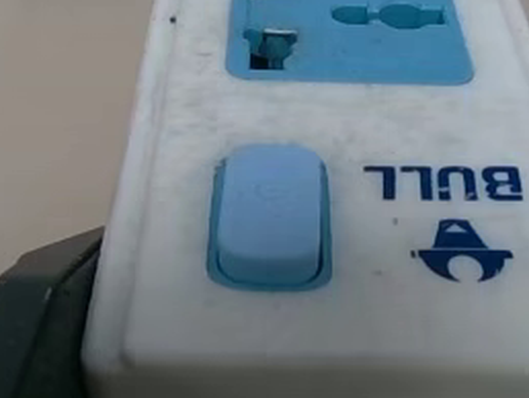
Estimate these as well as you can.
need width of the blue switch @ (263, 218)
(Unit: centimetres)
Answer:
Roughly 1.2 centimetres.
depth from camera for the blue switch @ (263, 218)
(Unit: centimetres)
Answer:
8.1 centimetres or so.
